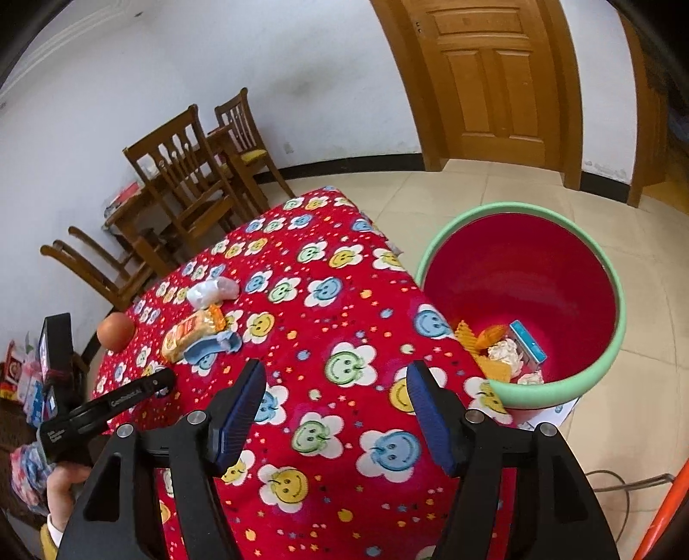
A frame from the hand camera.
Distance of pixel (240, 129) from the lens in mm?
Approximately 1504mm.
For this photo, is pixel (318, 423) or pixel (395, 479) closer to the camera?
Pixel (395, 479).
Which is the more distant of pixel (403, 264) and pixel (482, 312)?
Pixel (403, 264).
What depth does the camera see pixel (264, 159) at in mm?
Approximately 1571mm.
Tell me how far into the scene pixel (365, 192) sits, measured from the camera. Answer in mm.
Approximately 1550mm.
